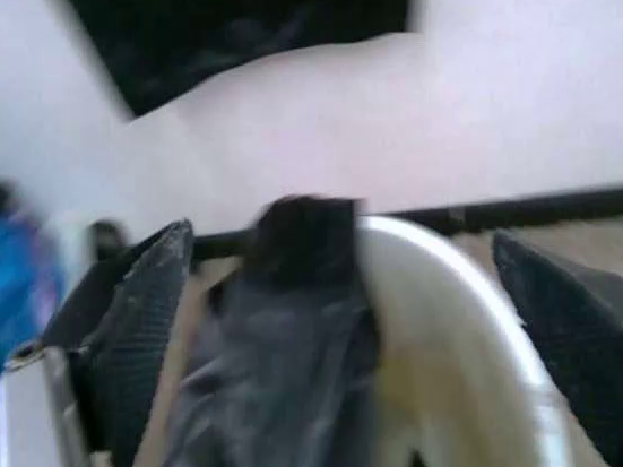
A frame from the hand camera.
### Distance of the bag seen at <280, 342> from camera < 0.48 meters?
yes

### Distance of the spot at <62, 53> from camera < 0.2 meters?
no

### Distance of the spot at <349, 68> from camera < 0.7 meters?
yes

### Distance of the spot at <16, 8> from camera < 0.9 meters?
yes

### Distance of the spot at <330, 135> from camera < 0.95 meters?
yes

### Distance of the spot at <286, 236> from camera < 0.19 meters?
no

